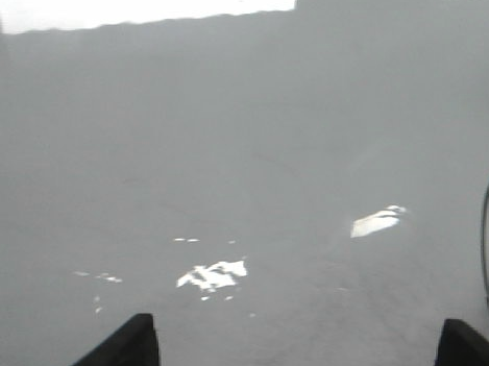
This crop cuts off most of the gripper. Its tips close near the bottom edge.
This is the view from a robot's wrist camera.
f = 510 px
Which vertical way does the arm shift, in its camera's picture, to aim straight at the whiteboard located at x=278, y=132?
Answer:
up
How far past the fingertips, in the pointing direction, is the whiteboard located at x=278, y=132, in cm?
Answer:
12.8 cm
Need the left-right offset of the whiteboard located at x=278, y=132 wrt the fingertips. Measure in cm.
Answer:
left by 0.8 cm
